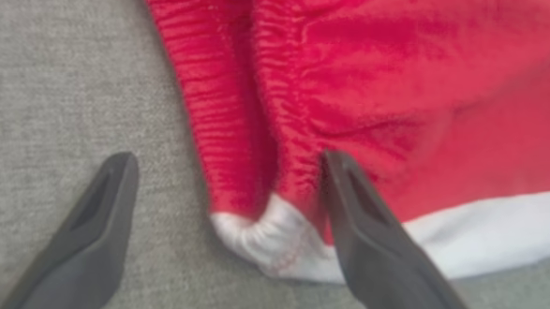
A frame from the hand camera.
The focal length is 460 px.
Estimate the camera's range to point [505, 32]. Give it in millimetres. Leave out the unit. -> 147
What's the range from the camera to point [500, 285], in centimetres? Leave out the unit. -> 14.0
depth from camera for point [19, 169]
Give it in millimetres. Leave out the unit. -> 86
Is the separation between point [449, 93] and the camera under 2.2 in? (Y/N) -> N
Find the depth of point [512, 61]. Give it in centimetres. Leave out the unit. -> 14.6
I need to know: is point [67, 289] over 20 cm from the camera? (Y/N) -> N
